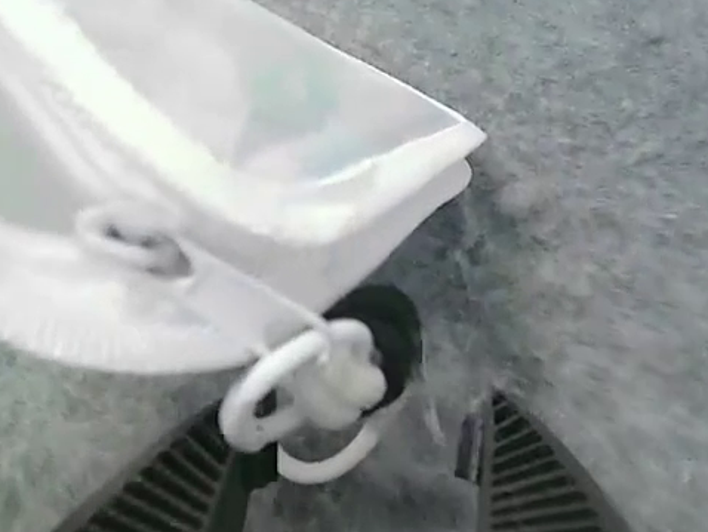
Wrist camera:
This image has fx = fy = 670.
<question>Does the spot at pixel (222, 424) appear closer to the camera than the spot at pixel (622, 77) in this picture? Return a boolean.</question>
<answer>true</answer>
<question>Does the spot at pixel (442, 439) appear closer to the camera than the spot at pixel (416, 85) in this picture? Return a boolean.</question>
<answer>true</answer>
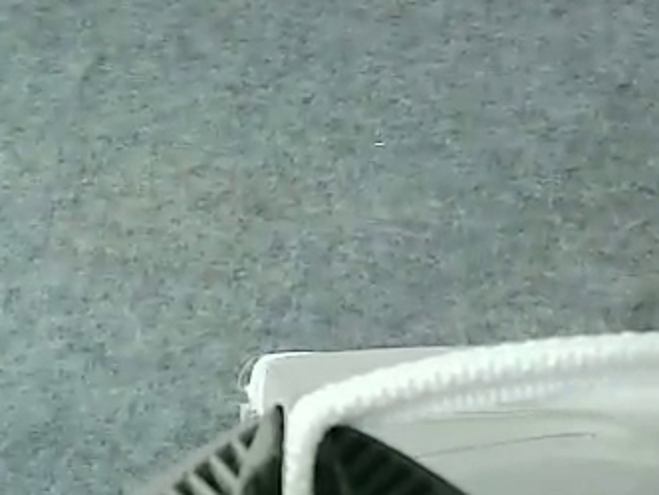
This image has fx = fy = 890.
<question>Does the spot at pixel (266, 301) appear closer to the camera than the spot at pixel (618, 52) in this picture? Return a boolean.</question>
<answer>true</answer>
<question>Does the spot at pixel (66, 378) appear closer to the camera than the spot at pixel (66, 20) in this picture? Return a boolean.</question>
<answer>true</answer>
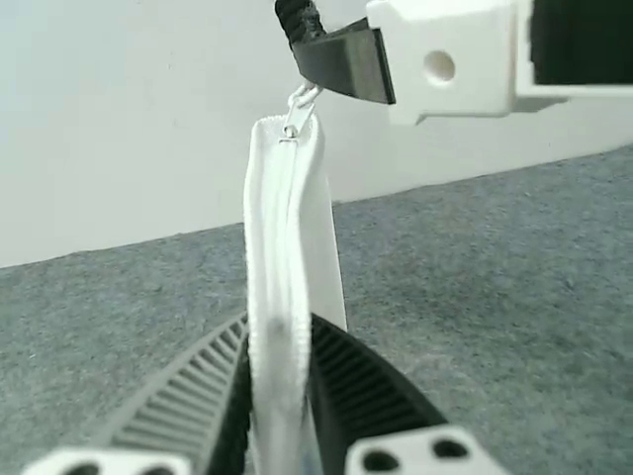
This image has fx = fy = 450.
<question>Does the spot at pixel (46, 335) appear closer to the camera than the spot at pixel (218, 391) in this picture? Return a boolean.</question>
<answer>false</answer>
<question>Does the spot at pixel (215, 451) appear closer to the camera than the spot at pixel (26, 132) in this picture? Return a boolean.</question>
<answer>true</answer>
